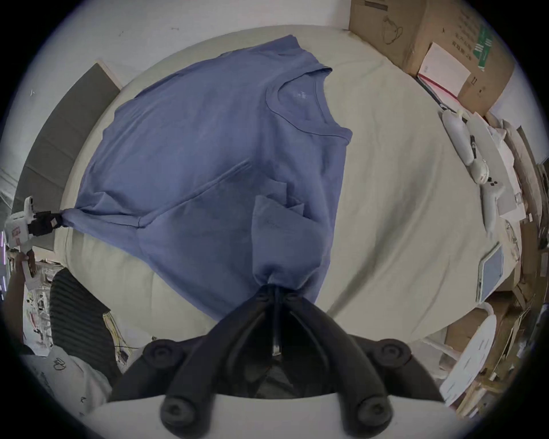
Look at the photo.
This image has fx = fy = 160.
I wonder if pixel (307, 186) is further away from the camera than pixel (298, 320). (yes/no)
yes
What's the z-distance of pixel (397, 264) from the camera? Report lengths in cm. Digits only.
12.9
From the camera, how far is pixel (378, 137)? Report lengths in cm. Digits only.
16.7
